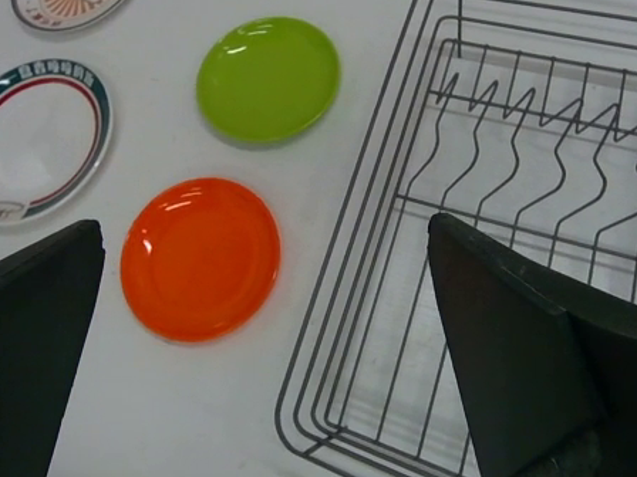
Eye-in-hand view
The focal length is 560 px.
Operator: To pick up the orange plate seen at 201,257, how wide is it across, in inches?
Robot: 5.9 inches
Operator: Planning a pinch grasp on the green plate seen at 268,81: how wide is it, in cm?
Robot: 14.9 centimeters
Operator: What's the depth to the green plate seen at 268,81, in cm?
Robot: 58.5 centimeters
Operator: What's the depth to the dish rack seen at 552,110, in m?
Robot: 0.513 meters
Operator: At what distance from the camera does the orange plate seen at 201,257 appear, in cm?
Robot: 51.5 centimeters
